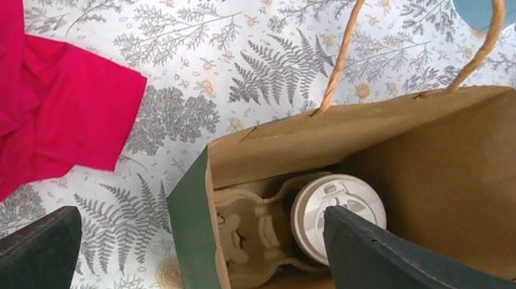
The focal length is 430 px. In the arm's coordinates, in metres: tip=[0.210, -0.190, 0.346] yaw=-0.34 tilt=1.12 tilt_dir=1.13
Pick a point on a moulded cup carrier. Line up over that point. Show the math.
Moulded cup carrier: at (252, 240)
Where the gripper would land: (144, 242)
Error right in the image ≈ 0.115 m
Error up in the image ≈ 0.002 m
Image right, in the arm's axes = (cos(yaw), sin(yaw)) = (cos(-0.34), sin(-0.34)) = (0.943, -0.333)
Image up, in the arm's axes = (-sin(yaw), cos(yaw)) = (0.333, 0.943)
Move = error right * image right + error up * image up = 0.115 * (0.943, -0.333) + 0.002 * (0.333, 0.943) = (0.109, -0.036) m
New position = tip + move = (0.210, -0.190) + (0.109, -0.036) = (0.319, -0.226) m
Distance to move = sqrt(0.109^2 + (-0.036)^2) = 0.115 m
Lined up to begin with (within 0.02 m)? 0.115 >= 0.02, so no
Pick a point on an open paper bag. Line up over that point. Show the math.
Open paper bag: at (461, 172)
Where the gripper would land: (144, 242)
Error right in the image ≈ 0.226 m
Error up in the image ≈ 0.048 m
Image right, in the arm's axes = (cos(yaw), sin(yaw)) = (cos(-0.34), sin(-0.34)) = (0.943, -0.333)
Image up, in the arm's axes = (-sin(yaw), cos(yaw)) = (0.333, 0.943)
Move = error right * image right + error up * image up = 0.226 * (0.943, -0.333) + 0.048 * (0.333, 0.943) = (0.229, -0.030) m
New position = tip + move = (0.210, -0.190) + (0.229, -0.030) = (0.439, -0.220) m
Distance to move = sqrt(0.229^2 + (-0.030)^2) = 0.231 m
Lined up to begin with (within 0.02 m)? 0.231 >= 0.02, so no
